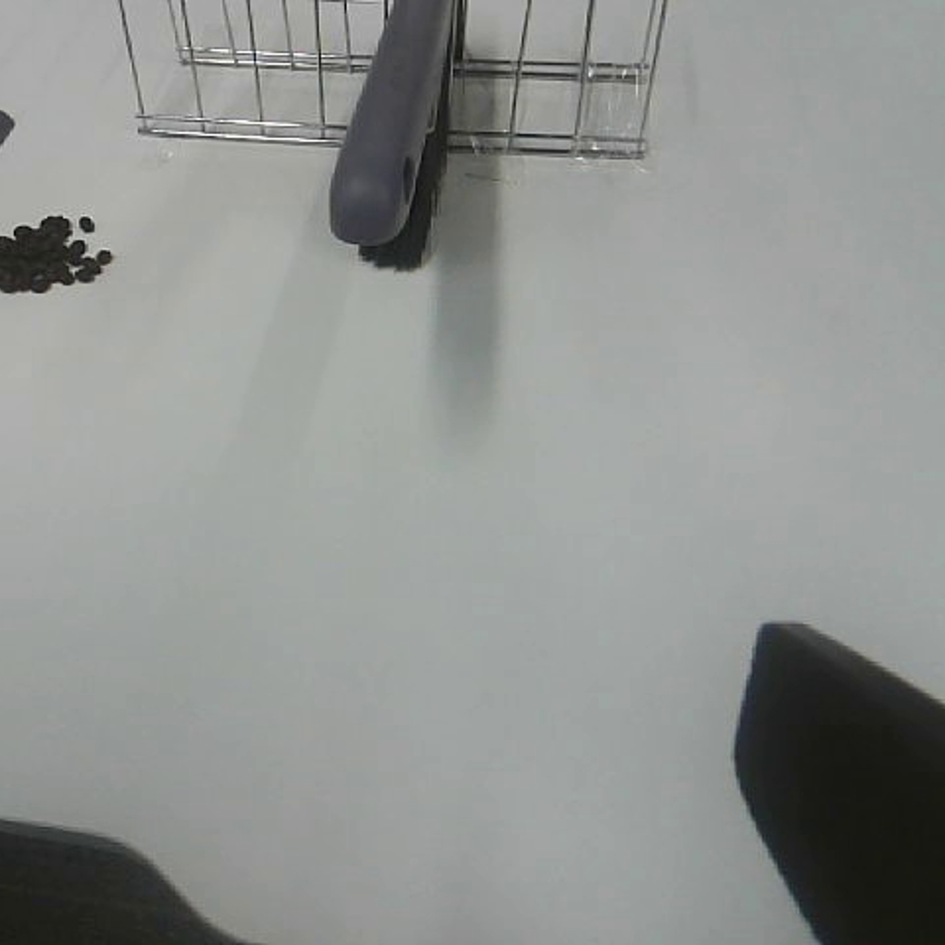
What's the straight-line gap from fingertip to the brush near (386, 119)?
0.272 metres.

